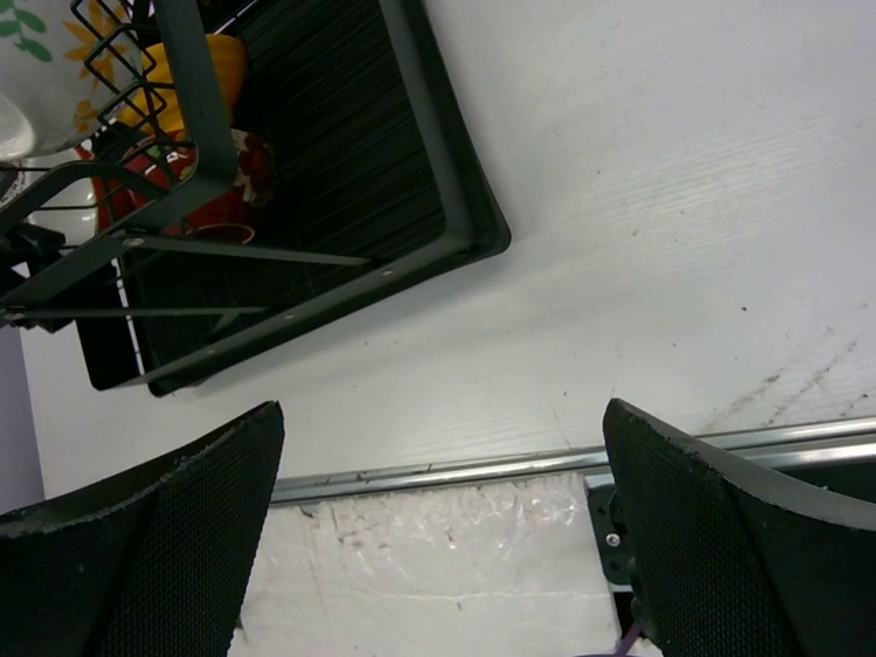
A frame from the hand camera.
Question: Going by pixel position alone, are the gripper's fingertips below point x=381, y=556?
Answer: no

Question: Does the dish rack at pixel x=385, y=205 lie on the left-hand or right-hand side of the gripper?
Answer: left

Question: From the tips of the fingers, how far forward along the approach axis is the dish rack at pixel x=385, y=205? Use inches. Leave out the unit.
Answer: 11.0

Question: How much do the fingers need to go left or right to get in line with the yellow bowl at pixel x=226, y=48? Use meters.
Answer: left by 0.177

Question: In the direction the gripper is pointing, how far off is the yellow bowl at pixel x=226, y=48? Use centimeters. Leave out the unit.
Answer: 36.8

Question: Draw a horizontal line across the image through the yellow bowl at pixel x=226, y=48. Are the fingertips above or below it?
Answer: below

